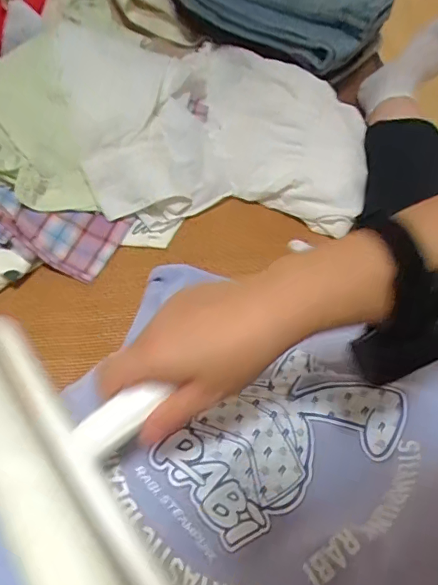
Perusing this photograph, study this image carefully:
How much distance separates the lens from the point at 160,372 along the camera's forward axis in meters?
0.279

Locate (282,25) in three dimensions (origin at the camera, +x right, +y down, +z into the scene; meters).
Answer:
(0.106, -0.445, 0.775)

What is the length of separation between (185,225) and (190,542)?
0.449 meters

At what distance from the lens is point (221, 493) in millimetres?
336

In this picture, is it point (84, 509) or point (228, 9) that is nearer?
point (84, 509)

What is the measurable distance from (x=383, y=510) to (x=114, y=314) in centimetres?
39.6

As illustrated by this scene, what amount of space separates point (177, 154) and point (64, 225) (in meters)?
0.190

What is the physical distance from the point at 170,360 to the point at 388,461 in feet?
0.699

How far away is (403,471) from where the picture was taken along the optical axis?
1.172 ft

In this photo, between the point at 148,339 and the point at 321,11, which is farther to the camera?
the point at 321,11

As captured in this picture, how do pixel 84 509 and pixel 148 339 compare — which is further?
pixel 148 339

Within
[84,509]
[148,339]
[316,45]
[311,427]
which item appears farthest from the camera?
[316,45]

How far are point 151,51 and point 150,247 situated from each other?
0.358m

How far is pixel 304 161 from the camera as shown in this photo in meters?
0.697

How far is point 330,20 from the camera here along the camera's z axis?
0.752 m

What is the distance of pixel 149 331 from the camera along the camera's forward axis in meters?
0.284

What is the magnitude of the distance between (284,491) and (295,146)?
507 mm

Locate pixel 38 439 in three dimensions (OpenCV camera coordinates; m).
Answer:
(-0.110, 0.089, 0.282)

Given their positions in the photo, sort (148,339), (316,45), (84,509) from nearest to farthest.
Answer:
1. (84,509)
2. (148,339)
3. (316,45)

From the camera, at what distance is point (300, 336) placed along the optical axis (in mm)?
271

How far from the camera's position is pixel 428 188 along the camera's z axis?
89.5 cm

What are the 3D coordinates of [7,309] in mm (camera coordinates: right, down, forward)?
(-271, 22, 593)

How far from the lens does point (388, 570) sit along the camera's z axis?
29.0 centimetres
